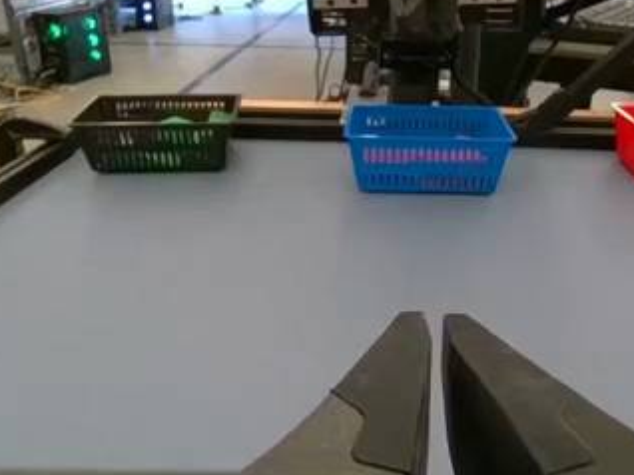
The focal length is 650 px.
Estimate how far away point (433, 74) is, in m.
0.693
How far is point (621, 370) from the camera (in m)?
0.364
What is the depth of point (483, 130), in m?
0.656
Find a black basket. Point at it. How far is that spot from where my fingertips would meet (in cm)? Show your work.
Where the fingertips would meet: pixel (434, 351), depth ≈ 11.0 cm
Black basket: pixel (154, 132), depth ≈ 61.3 cm
Ahead = object depth - fingertip depth = 61.3 - 11.0 = 50.3 cm
Right of the fingertips ≈ -21.9 cm
Down from the fingertips ≈ -11.9 cm
Straight-line distance = √(ahead² + right² + down²) = √(50.3² + (-21.9)² + (-11.9)²) = 56.1 cm
